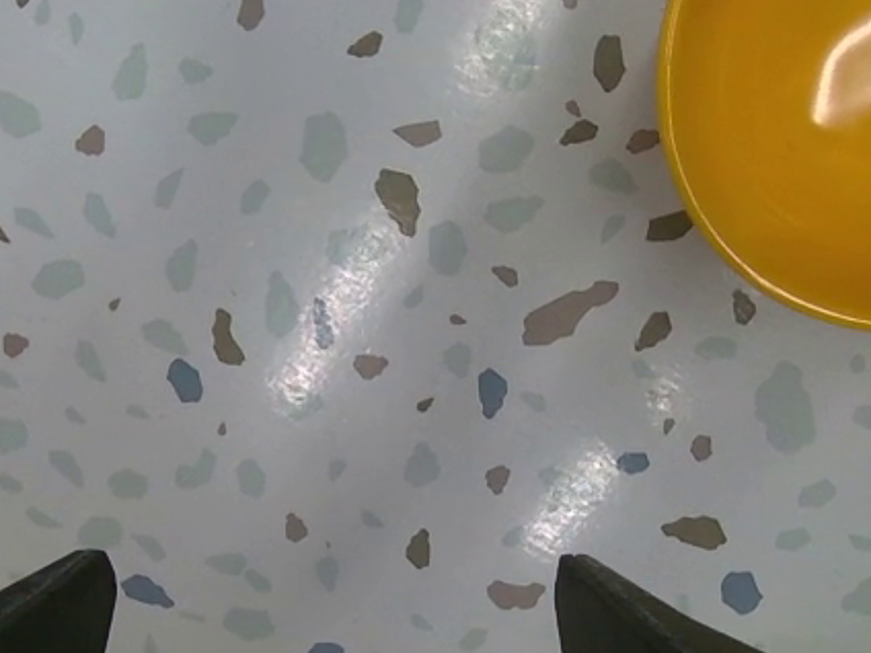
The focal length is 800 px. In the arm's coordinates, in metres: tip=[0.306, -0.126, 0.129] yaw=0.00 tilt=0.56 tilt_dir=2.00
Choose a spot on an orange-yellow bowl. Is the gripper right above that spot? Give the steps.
Orange-yellow bowl: pixel (857, 122)
Going straight down, the gripper lands at: (439, 390)
Gap right in the picture ≈ 0.103 m
Gap up in the picture ≈ 0.080 m
Picture right, in the arm's axes = (cos(yaw), sin(yaw)) = (cos(0.00), sin(0.00)) = (1.000, 0.000)
Picture up, in the arm's axes = (-sin(yaw), cos(yaw)) = (0.000, 1.000)
Move = gap right × picture right + gap up × picture up = 0.103 × (1.000, 0.000) + 0.080 × (0.000, 1.000) = (0.103, 0.080) m
Goal = tip + move = (0.306, -0.126) + (0.103, 0.080) = (0.409, -0.046) m
Distance to move = √(0.103² + 0.080²) = 0.130 m
Lined up (within 0.02 m)? 0.130 ≥ 0.02, so no
